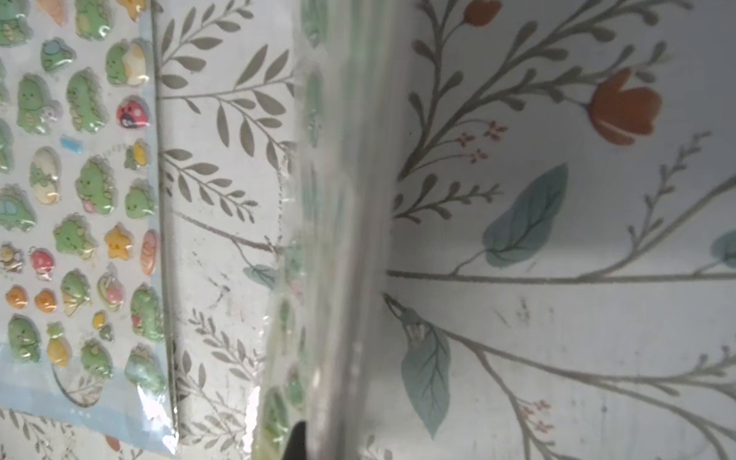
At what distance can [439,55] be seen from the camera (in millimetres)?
115

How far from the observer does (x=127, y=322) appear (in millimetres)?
154

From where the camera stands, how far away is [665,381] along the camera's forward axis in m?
0.12

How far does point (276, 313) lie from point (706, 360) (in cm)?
12.1

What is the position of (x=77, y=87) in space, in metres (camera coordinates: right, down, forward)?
(-0.103, -0.047, 0.136)

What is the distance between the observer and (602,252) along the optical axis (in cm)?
12.0

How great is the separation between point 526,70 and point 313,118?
5.9cm

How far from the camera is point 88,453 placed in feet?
0.58

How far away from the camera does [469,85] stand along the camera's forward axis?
0.379 ft

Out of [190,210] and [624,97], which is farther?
[190,210]

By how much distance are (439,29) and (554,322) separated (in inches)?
3.25

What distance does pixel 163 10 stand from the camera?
0.413 feet

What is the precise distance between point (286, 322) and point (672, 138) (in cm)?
11.8

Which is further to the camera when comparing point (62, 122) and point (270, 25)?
point (62, 122)

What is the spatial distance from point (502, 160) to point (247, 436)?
0.13 meters

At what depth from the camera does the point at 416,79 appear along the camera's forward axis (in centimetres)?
11.7

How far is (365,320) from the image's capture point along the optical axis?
135mm

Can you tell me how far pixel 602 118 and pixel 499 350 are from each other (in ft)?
0.22

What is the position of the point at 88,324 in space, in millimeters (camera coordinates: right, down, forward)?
(-113, 35, 160)

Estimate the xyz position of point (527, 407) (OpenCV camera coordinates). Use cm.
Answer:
(4.6, 4.9, 13.3)

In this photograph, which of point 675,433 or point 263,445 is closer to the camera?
point 675,433
